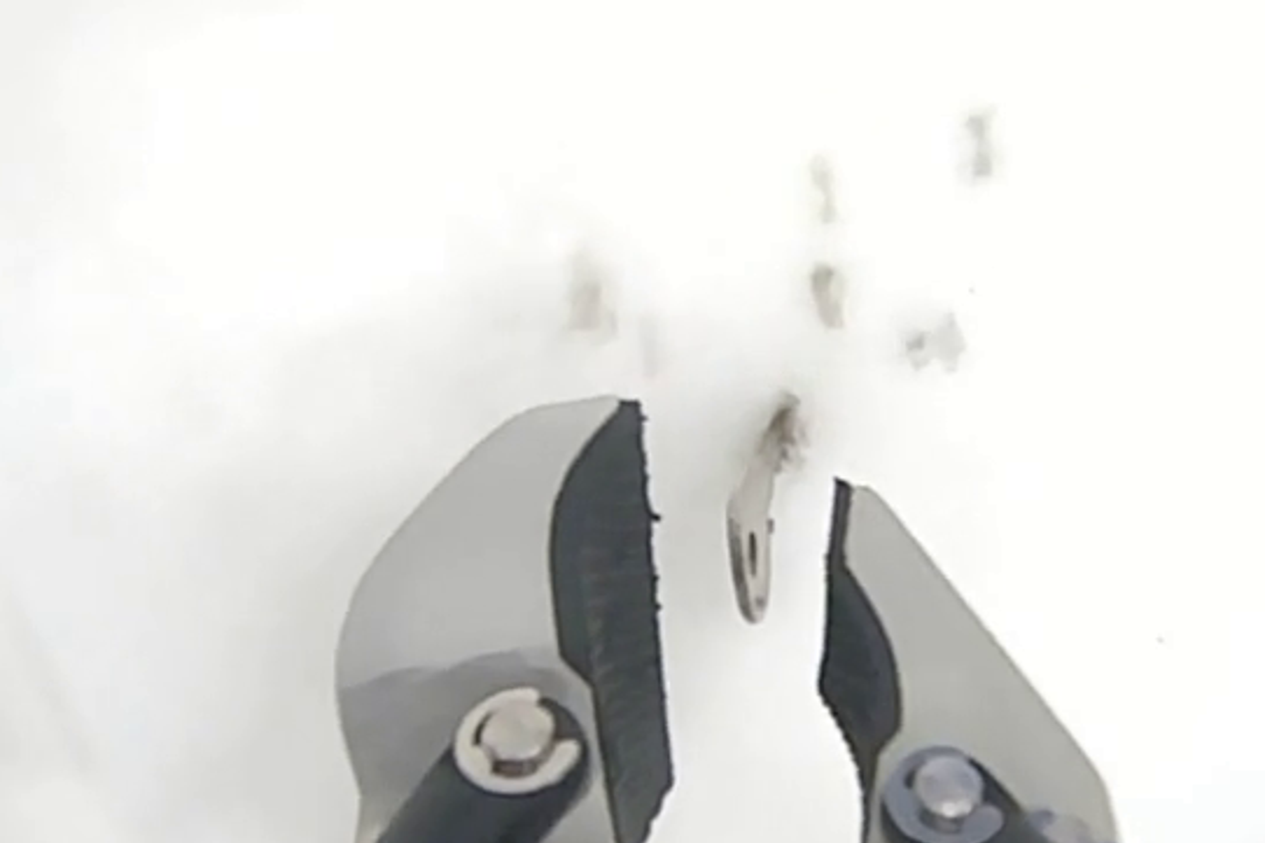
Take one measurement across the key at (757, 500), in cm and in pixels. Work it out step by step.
Physical size ~ 2.8 cm
Opposite edges: (738, 610), (773, 415)
Size in the image = sqrt((773 - 738)**2 + (610 - 415)**2) = 198 px
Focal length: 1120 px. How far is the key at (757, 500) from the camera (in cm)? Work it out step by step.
Distance from the camera = focal length * physical size / size in the image = 1120 * 2.8 / 198 = 15.8 cm
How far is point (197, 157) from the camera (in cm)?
11.6
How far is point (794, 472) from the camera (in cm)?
15.6
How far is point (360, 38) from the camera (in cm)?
11.9
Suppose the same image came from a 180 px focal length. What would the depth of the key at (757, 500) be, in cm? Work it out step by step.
Distance from the camera = focal length * physical size / size in the image = 180 * 2.8 / 198 = 2.5 cm
